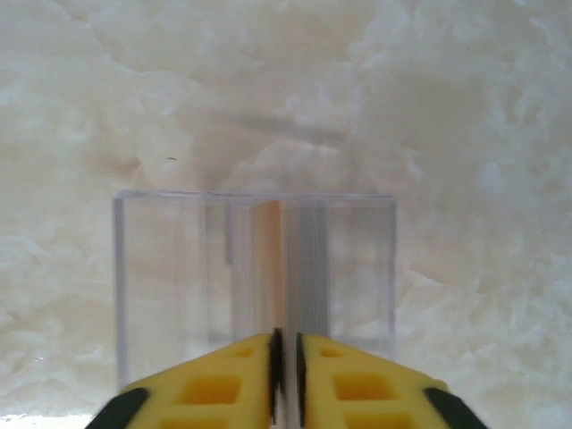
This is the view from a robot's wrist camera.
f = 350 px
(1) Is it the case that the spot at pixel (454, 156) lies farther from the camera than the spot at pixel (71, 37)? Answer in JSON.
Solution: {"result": true}
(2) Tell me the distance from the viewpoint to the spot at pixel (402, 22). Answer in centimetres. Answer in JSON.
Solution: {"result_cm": 19.1}
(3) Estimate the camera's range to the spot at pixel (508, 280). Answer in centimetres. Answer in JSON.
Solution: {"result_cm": 20.3}
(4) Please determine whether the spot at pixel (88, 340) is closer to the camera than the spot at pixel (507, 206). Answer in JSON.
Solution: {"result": true}
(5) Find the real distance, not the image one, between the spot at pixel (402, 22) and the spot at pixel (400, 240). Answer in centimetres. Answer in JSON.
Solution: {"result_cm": 12.0}
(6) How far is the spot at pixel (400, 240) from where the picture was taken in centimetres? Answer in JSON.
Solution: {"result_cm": 19.0}
